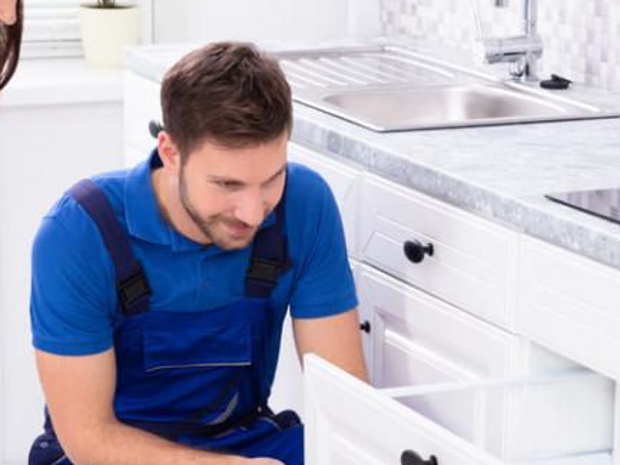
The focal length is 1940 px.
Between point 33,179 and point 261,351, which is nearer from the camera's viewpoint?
point 261,351

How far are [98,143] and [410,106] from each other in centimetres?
85

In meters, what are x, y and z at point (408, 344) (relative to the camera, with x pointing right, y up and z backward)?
(0.13, -0.15, -2.55)

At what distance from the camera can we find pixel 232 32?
373 centimetres

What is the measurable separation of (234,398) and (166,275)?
0.22 m

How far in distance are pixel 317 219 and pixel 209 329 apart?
19cm

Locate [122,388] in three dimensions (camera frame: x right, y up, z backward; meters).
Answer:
(-0.24, -0.20, -2.44)

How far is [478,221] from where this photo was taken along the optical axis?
7.64 feet

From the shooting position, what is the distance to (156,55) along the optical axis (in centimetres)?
324

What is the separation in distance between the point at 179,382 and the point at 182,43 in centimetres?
131

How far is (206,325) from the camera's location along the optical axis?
7.90ft

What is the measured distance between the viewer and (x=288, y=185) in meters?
2.41

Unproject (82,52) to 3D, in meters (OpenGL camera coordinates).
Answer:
(-0.48, 0.38, -4.07)

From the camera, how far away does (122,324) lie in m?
2.38

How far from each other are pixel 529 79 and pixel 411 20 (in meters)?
0.66

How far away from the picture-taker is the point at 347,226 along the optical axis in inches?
105

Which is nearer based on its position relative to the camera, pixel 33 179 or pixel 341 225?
pixel 341 225

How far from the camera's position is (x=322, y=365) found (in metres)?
2.02

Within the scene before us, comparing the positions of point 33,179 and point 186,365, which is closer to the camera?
point 186,365

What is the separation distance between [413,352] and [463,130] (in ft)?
1.09

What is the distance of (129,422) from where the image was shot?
2.44 metres
